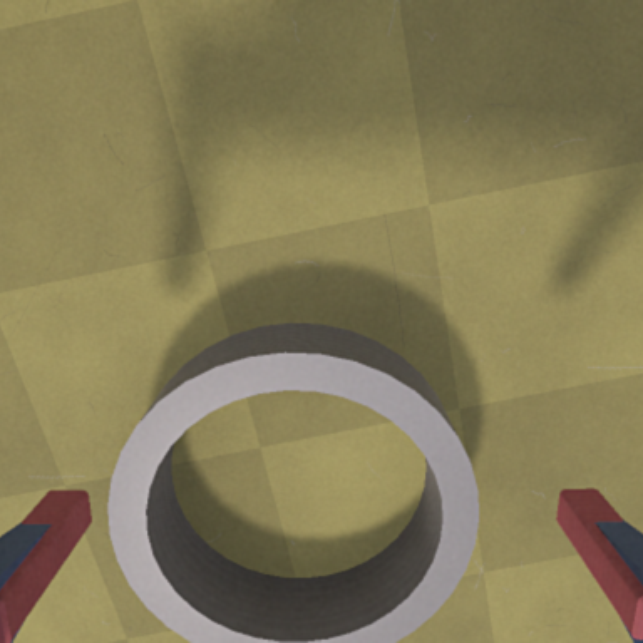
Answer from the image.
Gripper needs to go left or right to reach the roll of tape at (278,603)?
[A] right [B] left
B
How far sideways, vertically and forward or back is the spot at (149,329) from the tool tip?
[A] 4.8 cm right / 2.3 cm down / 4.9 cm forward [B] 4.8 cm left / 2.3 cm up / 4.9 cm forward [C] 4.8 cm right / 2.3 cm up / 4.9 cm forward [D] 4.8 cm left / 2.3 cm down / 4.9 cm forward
B
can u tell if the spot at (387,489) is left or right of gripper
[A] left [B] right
B
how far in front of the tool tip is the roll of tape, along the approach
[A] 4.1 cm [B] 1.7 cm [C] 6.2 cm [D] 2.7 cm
A
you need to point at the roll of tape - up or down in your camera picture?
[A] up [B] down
B
